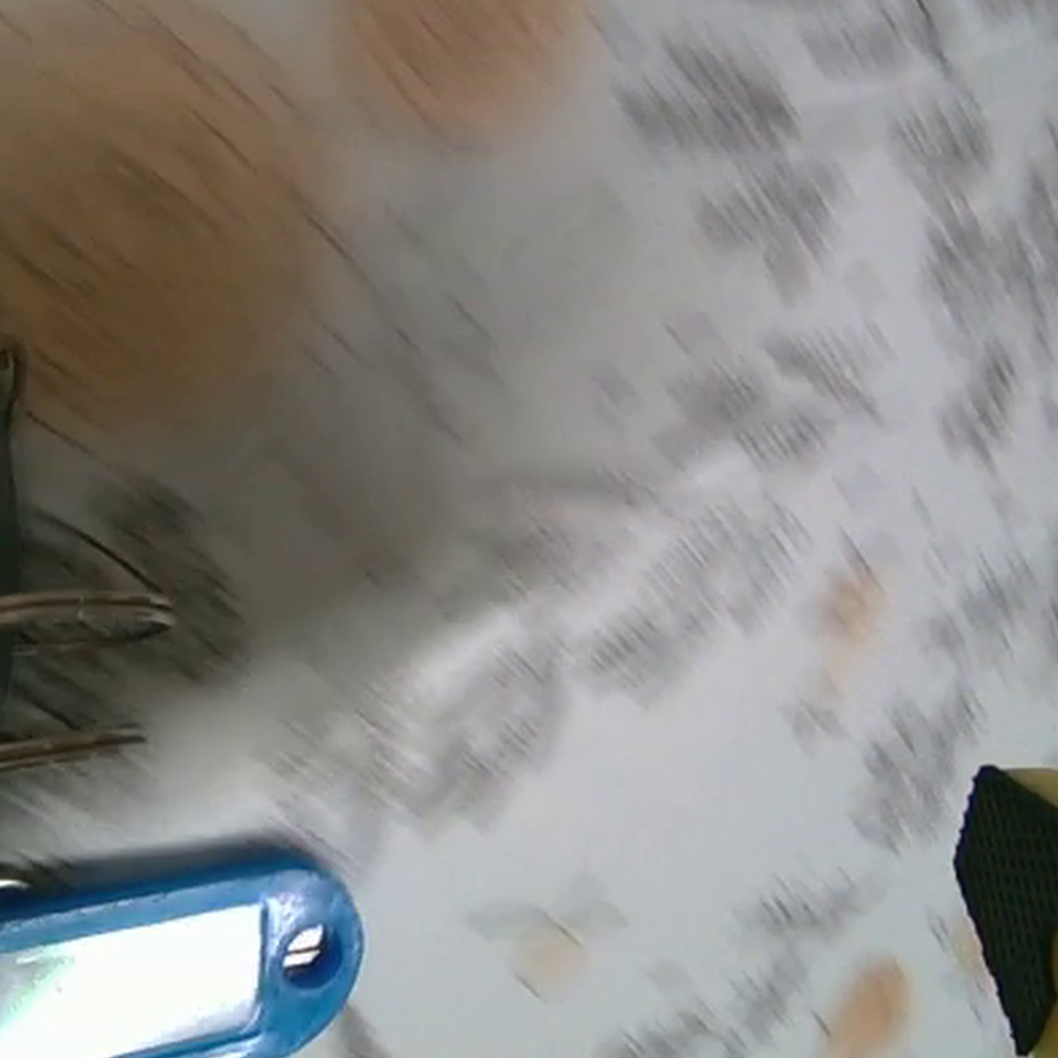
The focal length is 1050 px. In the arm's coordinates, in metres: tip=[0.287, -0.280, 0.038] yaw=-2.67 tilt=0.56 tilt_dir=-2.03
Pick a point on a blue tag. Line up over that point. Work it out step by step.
Blue tag: pixel (200, 976)
Where the gripper would land: (347, 730)
Gap right in the image ≈ -0.019 m
Gap up in the image ≈ -0.021 m
Image right, in the arm's axes = (cos(yaw), sin(yaw)) = (cos(-2.67), sin(-2.67)) = (-0.891, -0.454)
Image up, in the arm's axes = (-sin(yaw), cos(yaw)) = (0.454, -0.891)
Move = gap right · image right + gap up · image up = -0.019 · (-0.891, -0.454) + (-0.021) · (0.454, -0.891) = (0.007, 0.027) m
New position = tip + move = (0.287, -0.280) + (0.007, 0.027) = (0.294, -0.253) m
Distance to move = √(0.007² + 0.027²) = 0.028 m
Lined up already (within 0.02 m)? 0.028 ≥ 0.02, so no
